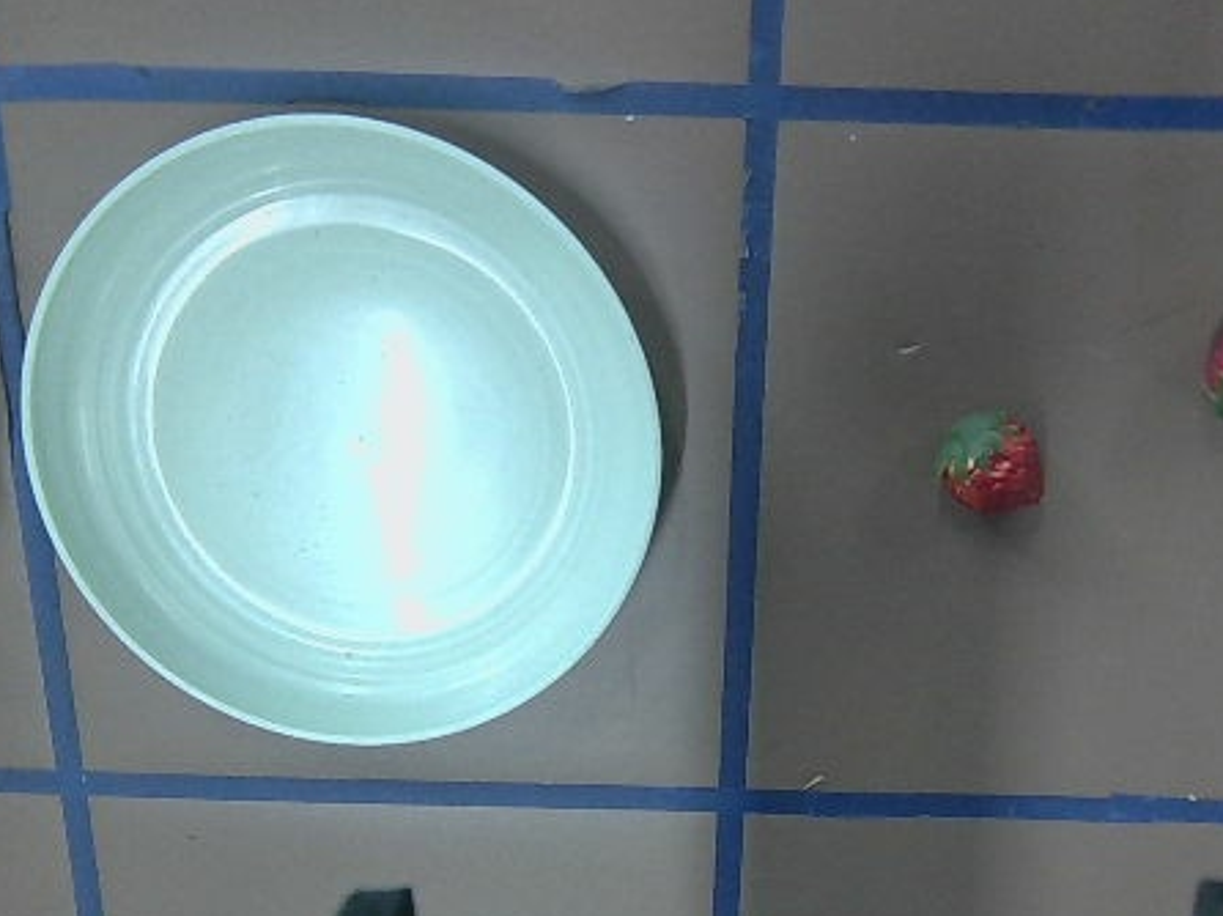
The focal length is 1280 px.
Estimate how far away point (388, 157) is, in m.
0.379
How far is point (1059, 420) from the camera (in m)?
0.423
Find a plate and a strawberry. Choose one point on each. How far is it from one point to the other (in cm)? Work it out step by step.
Plate: pixel (344, 404), depth ≈ 41.6 cm
Strawberry: pixel (991, 459), depth ≈ 40.1 cm
Difference across the image ≈ 20.7 cm
Depth difference = 41.6 - 40.1 = 1.5 cm
Distance = √(difference across the image² + depth difference²) = √(20.7² + 1.5²) = 20.8 cm
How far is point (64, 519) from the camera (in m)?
0.409
